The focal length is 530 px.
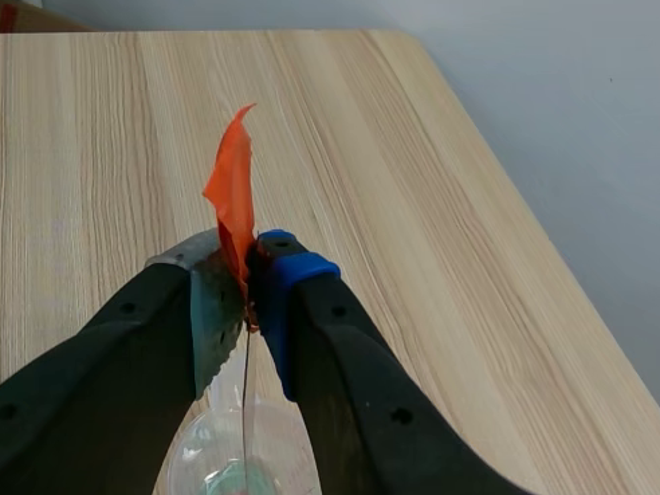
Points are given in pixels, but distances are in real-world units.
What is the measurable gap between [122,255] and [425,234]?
30.2 cm

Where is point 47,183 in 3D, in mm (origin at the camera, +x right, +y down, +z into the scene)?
(-270, -62, 484)

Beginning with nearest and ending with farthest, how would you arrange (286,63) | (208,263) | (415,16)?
(208,263) < (286,63) < (415,16)

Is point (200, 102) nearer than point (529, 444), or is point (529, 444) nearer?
point (529, 444)

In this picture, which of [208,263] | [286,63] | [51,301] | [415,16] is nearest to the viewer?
[208,263]

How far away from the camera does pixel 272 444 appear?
39.8 centimetres

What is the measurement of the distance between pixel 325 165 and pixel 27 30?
2.012ft

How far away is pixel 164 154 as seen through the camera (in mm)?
536

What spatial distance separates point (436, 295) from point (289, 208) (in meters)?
0.169

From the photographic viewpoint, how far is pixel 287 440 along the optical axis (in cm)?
40.2

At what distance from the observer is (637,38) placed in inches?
27.37

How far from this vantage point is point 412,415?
66 mm

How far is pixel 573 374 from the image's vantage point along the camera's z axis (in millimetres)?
498

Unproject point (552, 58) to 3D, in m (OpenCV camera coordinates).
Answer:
(0.310, -0.265, 0.743)

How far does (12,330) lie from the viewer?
40.0 centimetres

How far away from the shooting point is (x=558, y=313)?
535 millimetres

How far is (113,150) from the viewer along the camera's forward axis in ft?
1.717

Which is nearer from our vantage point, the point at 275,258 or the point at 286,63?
the point at 275,258

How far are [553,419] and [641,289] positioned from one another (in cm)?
64.8

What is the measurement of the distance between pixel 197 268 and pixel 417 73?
673mm

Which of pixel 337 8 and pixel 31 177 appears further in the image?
pixel 337 8

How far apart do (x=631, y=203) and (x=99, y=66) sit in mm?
817

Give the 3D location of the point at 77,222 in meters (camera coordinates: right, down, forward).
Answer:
(-0.232, -0.023, 0.468)
